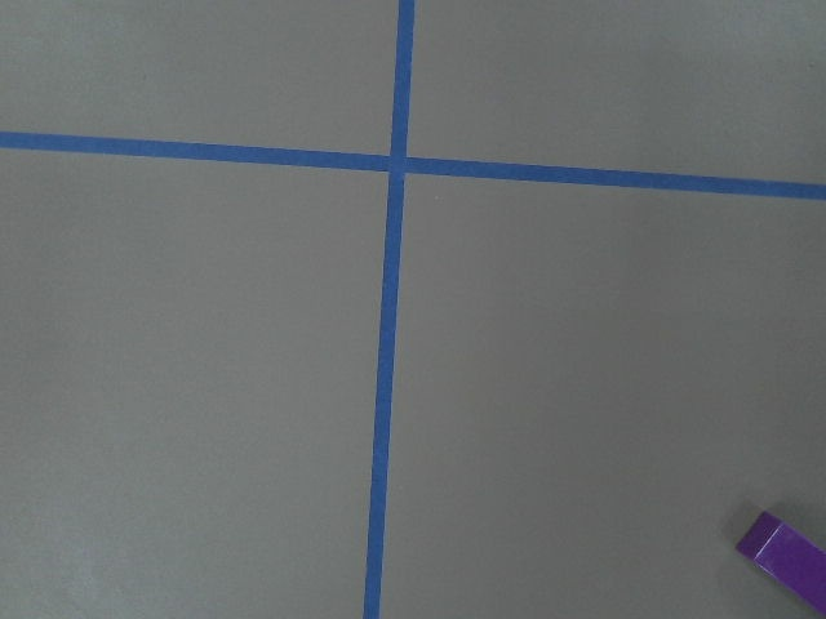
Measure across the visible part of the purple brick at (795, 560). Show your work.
Physical size ≈ 3.1 cm
Endpoints: (779, 582), (810, 541)
Size in the image = √((810 − 779)² + (582 − 541)²) = 51 px
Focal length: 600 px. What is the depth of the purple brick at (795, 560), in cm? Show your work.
Depth = focal length × physical size / size in the image = 600 × 3.1 / 51 = 36.5 cm
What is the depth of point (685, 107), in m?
0.373
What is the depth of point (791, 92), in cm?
37.4
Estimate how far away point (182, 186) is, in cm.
36.8
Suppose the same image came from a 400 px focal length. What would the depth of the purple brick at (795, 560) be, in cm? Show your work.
Depth = focal length × physical size / size in the image = 400 × 3.1 / 51 = 24.3 cm
